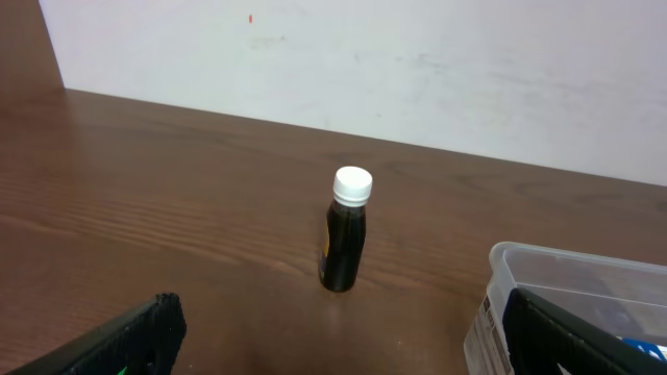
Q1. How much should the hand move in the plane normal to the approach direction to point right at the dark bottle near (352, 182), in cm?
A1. right 1.3 cm, down 3.8 cm

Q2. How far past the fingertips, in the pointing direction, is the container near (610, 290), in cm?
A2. 12.0 cm

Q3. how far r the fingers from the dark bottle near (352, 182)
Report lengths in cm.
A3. 16.9 cm

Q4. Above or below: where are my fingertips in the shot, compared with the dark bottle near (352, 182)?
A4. below

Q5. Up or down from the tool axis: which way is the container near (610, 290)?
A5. down

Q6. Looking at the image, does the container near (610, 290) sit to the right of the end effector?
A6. yes

